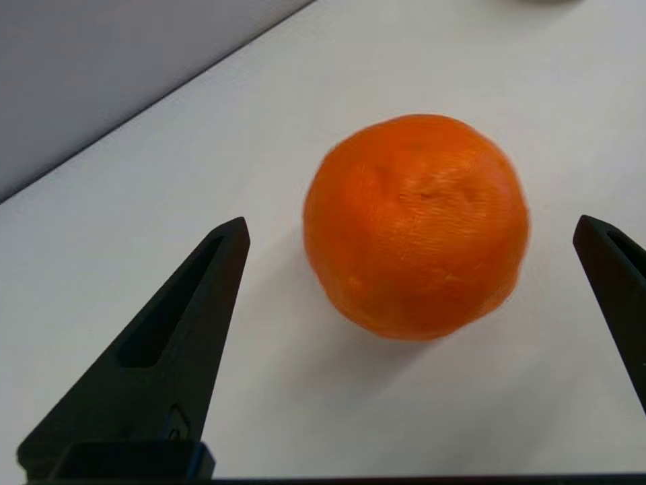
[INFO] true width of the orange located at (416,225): 7.1 cm
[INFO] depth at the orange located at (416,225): 12.0 cm
